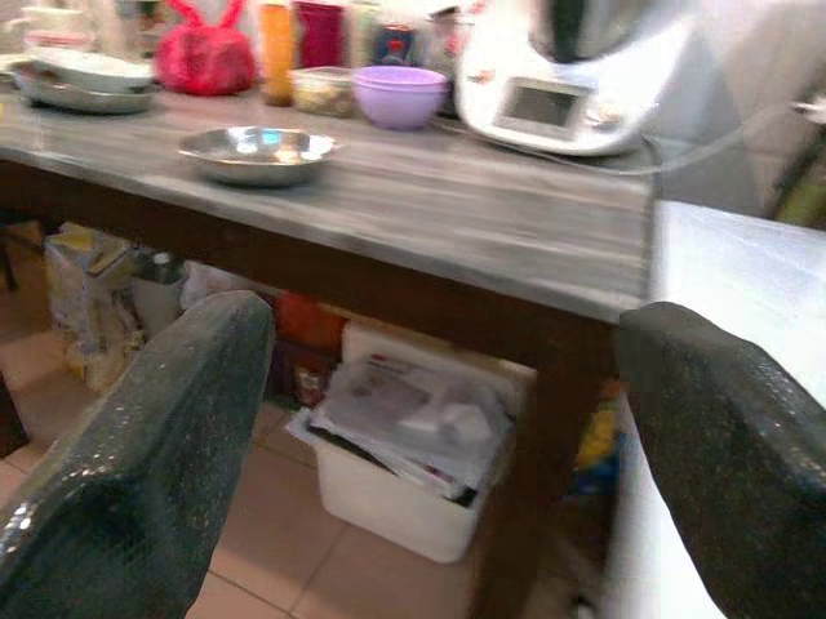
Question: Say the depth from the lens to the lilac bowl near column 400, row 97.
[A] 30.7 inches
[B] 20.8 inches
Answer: [A] 30.7 inches

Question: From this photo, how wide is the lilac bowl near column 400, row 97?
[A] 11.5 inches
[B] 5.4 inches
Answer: [B] 5.4 inches

